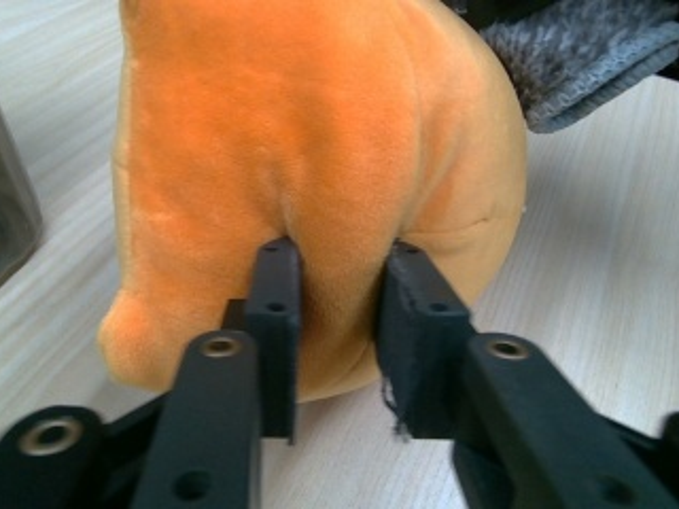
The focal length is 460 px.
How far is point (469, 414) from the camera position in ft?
0.240

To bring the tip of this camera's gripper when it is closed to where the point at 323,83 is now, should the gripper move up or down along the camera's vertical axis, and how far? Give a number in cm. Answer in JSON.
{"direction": "up", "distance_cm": 4.3}

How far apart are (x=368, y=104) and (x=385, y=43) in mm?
13

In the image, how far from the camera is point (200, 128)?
0.091 m

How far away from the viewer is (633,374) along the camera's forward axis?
0.600 feet

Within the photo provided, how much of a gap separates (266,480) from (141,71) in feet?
0.398

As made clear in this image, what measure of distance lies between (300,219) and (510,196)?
6.1cm

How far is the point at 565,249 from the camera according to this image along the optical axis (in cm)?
21.9

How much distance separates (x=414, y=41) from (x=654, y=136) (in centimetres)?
25.0

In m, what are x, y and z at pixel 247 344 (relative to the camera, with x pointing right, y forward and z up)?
(-0.014, 0.068, -0.014)

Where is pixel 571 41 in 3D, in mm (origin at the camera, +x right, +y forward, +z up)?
(66, 136, 61)

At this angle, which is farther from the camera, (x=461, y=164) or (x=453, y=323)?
(x=461, y=164)

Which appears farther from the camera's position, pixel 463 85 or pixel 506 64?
pixel 506 64

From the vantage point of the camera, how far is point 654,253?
224 millimetres

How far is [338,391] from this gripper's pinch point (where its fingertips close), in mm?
27

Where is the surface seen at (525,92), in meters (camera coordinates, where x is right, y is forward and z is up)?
(0.057, 0.147, 0.050)

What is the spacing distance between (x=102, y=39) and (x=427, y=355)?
319 mm

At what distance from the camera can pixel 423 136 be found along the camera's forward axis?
96 mm

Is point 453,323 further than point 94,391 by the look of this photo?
No

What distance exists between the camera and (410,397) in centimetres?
7.9

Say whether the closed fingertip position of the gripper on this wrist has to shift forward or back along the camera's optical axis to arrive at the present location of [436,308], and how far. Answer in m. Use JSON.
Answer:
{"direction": "back", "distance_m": 0.036}

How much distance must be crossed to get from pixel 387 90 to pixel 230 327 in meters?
0.053

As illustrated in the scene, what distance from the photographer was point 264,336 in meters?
0.073

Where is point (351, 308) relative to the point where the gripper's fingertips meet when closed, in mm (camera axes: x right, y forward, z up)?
(3, -16, -4)

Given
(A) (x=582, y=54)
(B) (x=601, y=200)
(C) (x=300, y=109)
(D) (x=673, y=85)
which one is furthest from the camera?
(D) (x=673, y=85)

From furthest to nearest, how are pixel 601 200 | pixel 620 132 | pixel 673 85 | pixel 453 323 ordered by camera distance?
1. pixel 673 85
2. pixel 620 132
3. pixel 601 200
4. pixel 453 323

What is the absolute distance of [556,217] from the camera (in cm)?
23.2
